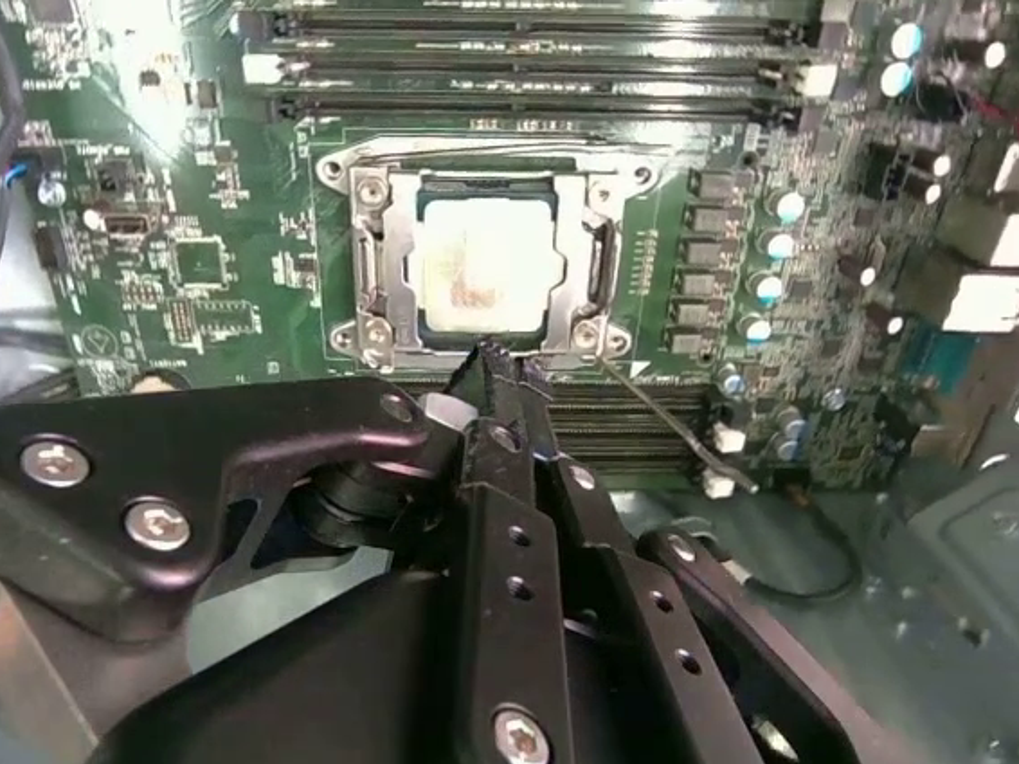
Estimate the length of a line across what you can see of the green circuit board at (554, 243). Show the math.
True size ~ 28.3 cm
Edges: (36, 243), (929, 243)
Apparent size = 929 - 36 = 893 px
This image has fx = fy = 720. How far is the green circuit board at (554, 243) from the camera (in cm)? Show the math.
Depth = focal length * true size / apparent size = 720 * 28.3 / 893 = 22.8 cm
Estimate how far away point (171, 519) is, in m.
0.071
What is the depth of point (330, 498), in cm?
10.8
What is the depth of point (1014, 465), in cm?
21.5
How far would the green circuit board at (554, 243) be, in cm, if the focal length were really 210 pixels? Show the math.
Depth = focal length * true size / apparent size = 210 * 28.3 / 893 = 6.7 cm
